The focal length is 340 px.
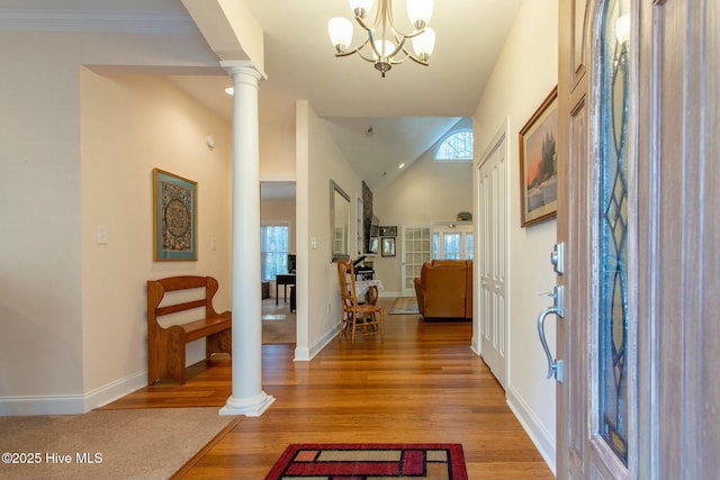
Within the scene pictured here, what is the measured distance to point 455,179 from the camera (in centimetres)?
949

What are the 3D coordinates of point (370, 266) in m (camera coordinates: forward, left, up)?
(8.16, -0.26, -0.65)

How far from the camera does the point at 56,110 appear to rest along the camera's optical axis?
2.37m

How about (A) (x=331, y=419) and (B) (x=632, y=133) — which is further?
(A) (x=331, y=419)

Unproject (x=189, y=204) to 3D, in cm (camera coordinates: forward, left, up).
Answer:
(344, 173, 37)

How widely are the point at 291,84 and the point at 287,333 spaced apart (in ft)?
10.6

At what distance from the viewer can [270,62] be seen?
111 inches

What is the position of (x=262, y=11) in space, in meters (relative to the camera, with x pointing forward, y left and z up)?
(2.21, 0.64, 1.49)

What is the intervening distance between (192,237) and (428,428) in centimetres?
280

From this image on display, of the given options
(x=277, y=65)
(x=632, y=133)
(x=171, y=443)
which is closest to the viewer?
(x=632, y=133)

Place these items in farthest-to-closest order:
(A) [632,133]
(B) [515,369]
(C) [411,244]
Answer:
(C) [411,244], (B) [515,369], (A) [632,133]

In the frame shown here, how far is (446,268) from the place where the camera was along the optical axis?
554 cm

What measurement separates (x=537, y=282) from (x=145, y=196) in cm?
310

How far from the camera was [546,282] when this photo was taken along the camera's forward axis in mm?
1766

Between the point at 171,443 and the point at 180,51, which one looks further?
the point at 180,51

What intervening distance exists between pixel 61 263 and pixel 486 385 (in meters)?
3.29

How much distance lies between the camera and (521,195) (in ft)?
7.22

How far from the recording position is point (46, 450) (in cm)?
187

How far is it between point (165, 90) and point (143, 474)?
3.05 meters

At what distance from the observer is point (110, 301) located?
2.58 metres

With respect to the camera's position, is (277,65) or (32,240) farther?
(277,65)

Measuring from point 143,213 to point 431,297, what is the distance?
13.8 feet

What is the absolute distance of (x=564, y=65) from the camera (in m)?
0.92
